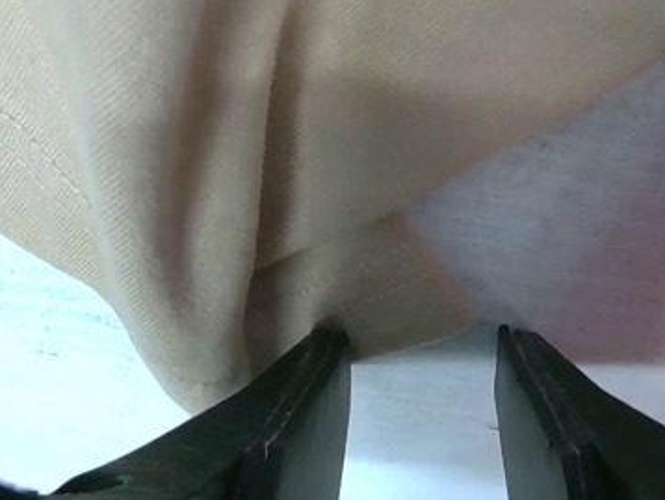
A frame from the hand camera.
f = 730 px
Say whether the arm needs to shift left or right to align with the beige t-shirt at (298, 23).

left

